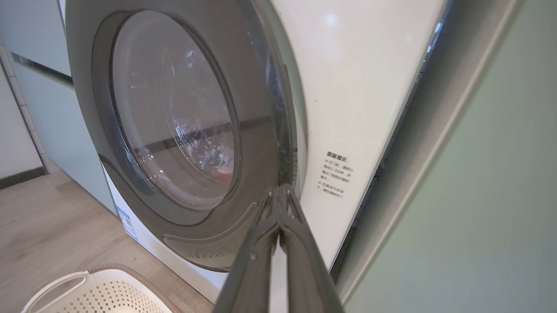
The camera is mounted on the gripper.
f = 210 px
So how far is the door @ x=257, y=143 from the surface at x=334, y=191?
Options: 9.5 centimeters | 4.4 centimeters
9.5 centimeters

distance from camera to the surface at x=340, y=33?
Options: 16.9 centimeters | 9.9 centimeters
16.9 centimeters

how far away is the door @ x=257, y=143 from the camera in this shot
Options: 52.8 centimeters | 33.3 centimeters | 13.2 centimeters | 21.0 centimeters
21.0 centimeters

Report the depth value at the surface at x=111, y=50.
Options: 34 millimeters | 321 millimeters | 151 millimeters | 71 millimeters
321 millimeters

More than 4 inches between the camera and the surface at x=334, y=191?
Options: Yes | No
Yes

